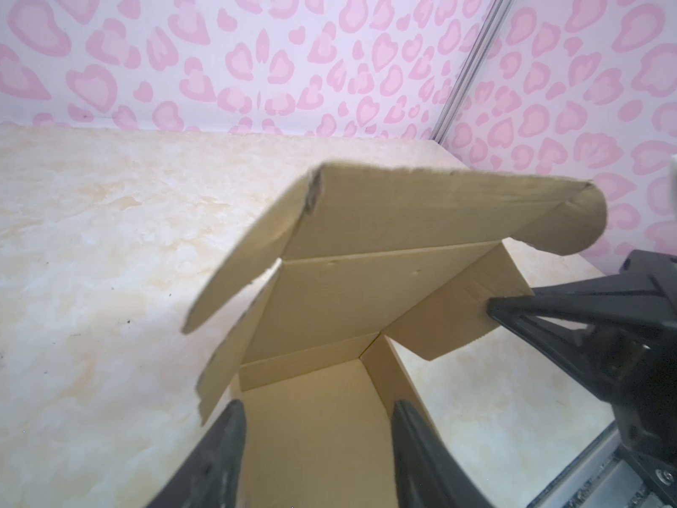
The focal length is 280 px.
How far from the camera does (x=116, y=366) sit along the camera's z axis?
25.3 cm

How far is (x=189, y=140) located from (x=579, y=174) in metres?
0.870

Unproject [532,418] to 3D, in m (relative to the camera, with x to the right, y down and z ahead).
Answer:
(0.226, 0.180, 0.350)

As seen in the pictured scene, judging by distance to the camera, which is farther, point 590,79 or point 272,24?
point 590,79

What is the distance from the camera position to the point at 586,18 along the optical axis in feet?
2.139

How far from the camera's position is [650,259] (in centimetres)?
19.4

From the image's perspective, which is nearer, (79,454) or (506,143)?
(79,454)

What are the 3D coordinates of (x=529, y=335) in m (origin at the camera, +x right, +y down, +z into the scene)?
(0.129, 0.052, 0.202)

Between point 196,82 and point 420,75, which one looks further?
point 420,75

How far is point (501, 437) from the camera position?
322mm

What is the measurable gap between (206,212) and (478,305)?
0.383 meters

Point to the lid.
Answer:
[405,229]

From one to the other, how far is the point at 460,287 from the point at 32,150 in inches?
24.51

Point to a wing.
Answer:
[229,286]

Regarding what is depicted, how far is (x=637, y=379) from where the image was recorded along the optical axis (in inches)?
6.71

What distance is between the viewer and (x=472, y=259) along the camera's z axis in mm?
196

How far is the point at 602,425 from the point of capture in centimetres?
37.2

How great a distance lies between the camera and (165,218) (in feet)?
1.288

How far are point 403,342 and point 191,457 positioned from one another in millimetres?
225
